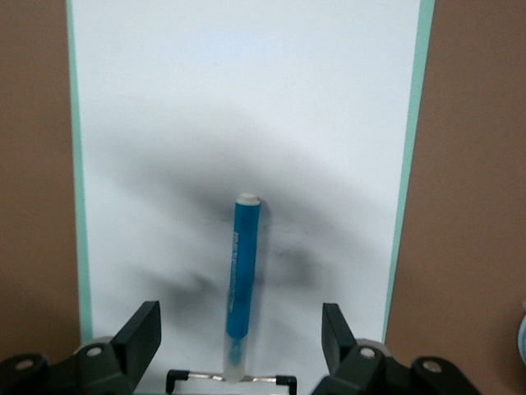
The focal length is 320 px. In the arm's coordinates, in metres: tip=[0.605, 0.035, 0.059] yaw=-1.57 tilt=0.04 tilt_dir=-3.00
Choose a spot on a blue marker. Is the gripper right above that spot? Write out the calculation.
Blue marker: pixel (244, 271)
Where the gripper would land: (247, 278)
Offset right in the picture ≈ -0.002 m
Offset up in the picture ≈ 0.005 m
Picture right, in the arm's axes = (cos(yaw), sin(yaw)) = (cos(-1.57), sin(-1.57)) = (0.001, -1.000)
Picture up, in the arm's axes = (-sin(yaw), cos(yaw)) = (1.000, 0.001)
Move = offset right × picture right + offset up × picture up = -0.002 × (0.001, -1.000) + 0.005 × (1.000, 0.001) = (0.005, 0.002) m
New position = tip + move = (0.605, 0.035) + (0.005, 0.002) = (0.610, 0.037) m
Distance to move = √(0.005² + 0.002²) = 0.005 m
Lined up (within 0.02 m)? 0.005 < 0.02, so yes
